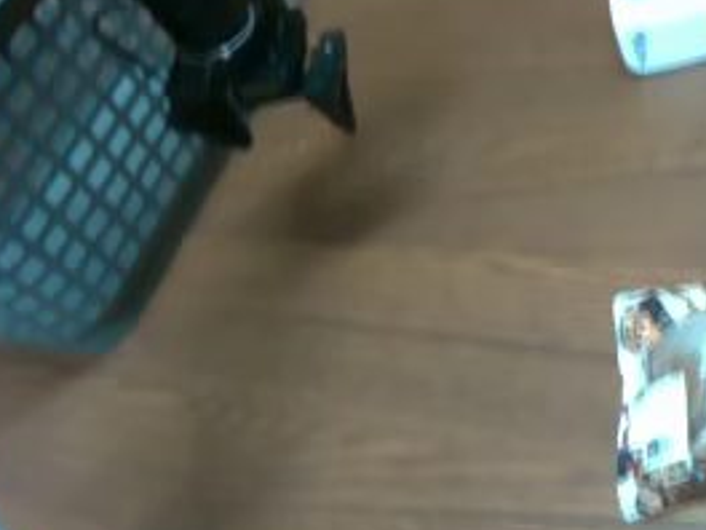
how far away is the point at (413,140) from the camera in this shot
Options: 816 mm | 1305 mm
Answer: 816 mm
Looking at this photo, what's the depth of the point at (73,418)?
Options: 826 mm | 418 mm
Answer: 826 mm
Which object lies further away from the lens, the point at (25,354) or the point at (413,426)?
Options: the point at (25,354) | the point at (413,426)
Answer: the point at (25,354)
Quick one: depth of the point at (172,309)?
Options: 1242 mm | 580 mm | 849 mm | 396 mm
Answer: 849 mm
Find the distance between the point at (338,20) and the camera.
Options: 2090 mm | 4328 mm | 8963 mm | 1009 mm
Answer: 1009 mm
